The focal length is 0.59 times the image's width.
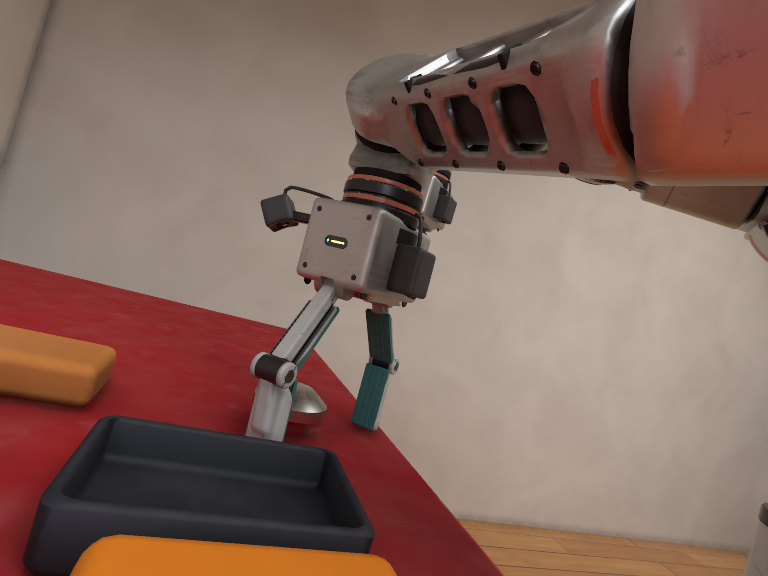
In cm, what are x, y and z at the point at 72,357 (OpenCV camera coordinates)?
(-20.6, 4.6, 30.5)

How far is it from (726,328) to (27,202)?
3228 millimetres

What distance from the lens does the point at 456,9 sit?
185.2cm

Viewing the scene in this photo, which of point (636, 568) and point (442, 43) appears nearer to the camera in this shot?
point (442, 43)

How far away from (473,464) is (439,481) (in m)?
0.176

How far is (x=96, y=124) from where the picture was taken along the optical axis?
1.488m

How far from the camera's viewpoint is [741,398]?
2.619 metres

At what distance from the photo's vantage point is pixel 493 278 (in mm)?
2020

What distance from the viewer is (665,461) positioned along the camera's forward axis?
2467mm

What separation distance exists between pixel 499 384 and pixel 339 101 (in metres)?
1.376

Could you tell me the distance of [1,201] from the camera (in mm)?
1426

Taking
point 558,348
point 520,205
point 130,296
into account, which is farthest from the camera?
point 558,348

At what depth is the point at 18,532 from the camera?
0.179 metres

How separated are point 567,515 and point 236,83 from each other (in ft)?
7.951

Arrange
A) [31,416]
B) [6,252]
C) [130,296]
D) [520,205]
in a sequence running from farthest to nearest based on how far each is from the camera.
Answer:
[520,205]
[6,252]
[130,296]
[31,416]

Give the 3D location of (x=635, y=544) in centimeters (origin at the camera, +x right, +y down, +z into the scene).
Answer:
(129.4, 132.0, 236.8)

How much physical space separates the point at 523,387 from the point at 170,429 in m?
2.060

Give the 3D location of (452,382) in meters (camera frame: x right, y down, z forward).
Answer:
(0.298, 0.411, 2.000)

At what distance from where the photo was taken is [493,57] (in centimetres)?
20.6

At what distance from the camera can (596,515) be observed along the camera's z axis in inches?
92.18

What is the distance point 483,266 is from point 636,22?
6.200 feet

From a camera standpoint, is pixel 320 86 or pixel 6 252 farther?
pixel 320 86

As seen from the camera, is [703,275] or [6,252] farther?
[703,275]
